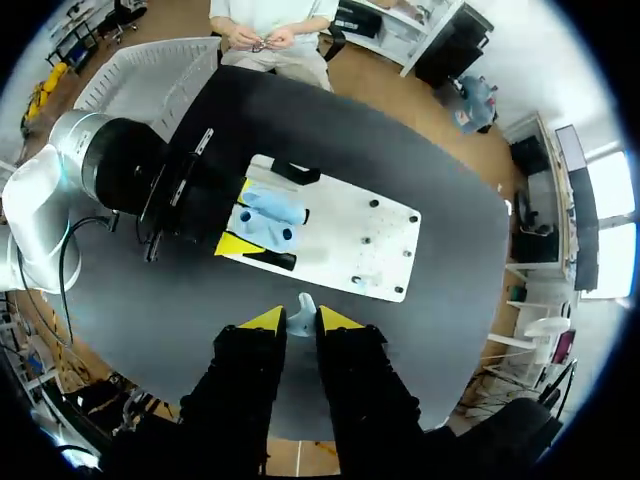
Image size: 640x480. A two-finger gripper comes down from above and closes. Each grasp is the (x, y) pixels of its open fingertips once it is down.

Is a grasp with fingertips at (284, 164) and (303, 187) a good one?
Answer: No

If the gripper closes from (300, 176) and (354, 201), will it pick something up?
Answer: No

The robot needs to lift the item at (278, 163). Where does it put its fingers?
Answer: [[289, 189], [297, 162]]

